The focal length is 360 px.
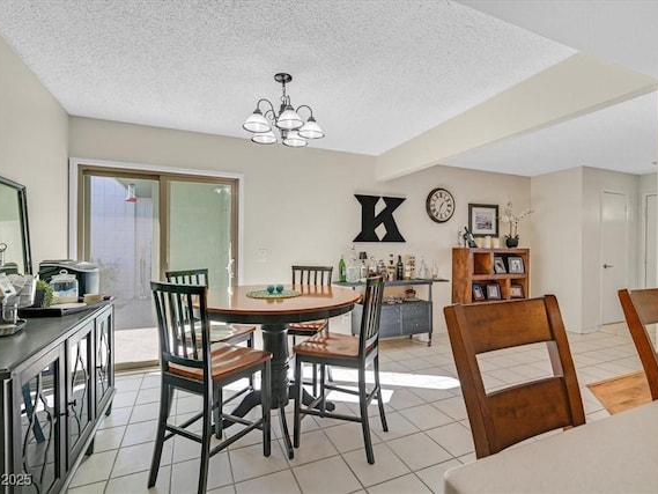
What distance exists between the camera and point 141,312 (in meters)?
3.66

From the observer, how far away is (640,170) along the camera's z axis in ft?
16.8

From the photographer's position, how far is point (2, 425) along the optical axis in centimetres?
108

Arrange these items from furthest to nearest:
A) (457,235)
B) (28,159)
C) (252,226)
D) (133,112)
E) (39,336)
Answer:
(457,235), (252,226), (133,112), (28,159), (39,336)

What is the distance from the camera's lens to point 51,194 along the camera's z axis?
9.39 ft

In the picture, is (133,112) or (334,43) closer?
(334,43)

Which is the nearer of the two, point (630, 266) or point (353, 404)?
point (353, 404)

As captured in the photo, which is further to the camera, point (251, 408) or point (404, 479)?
point (251, 408)

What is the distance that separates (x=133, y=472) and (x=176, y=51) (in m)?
2.41

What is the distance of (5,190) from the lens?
2.08m

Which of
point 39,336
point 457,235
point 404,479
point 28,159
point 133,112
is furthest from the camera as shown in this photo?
point 457,235

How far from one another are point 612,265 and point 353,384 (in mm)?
4618

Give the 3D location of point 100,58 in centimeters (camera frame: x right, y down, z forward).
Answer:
(-144, -119, 227)

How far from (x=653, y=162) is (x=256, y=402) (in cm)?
564

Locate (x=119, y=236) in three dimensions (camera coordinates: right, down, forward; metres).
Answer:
(-2.06, -0.10, 3.56)

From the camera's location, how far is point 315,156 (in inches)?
166

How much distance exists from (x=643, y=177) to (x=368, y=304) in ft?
19.4

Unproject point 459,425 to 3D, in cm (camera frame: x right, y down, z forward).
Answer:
(90, 122, 242)

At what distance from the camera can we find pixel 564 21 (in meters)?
1.42

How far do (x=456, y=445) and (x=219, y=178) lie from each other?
320 cm

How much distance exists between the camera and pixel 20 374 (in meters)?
1.15

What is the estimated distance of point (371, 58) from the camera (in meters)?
2.23

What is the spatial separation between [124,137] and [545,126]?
361 centimetres
